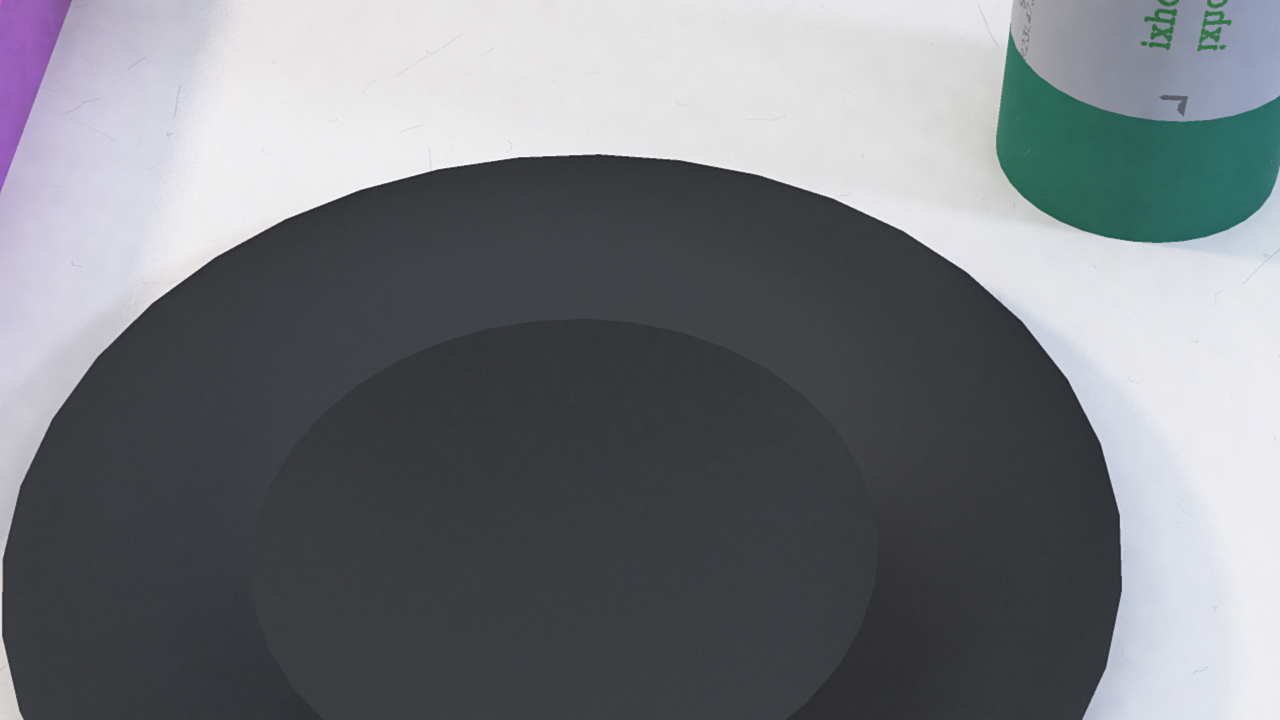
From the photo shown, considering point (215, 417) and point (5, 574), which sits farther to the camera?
point (215, 417)

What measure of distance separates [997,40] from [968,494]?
0.190m

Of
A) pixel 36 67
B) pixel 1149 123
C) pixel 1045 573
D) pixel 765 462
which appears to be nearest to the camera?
pixel 1045 573

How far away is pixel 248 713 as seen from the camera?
431mm

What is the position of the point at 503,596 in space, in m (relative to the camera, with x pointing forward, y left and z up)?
(0.457, 0.030, -0.052)

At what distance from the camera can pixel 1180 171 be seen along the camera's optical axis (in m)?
0.526

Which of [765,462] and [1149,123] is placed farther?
[1149,123]

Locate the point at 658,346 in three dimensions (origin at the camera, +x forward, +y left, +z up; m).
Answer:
(0.513, -0.005, 0.003)

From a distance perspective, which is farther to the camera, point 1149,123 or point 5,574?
point 1149,123

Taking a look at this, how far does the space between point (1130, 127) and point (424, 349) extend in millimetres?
185

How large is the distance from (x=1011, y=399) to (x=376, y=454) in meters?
0.149

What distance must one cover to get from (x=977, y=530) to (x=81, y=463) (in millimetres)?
204

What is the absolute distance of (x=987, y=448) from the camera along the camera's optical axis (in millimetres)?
475

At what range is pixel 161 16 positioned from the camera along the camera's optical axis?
625 millimetres

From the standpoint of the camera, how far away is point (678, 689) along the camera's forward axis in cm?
43.8

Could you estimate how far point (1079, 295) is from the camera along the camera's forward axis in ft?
1.734

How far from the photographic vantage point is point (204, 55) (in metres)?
0.611

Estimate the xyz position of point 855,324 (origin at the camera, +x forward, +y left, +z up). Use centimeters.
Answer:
(50.7, -5.3, 0.9)

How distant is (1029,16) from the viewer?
52.5 cm

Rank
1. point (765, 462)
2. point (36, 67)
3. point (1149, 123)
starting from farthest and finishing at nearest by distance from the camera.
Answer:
point (36, 67) → point (1149, 123) → point (765, 462)

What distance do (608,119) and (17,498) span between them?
0.665ft

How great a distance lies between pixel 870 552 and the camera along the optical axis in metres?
0.464

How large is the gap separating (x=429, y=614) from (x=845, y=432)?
108 millimetres
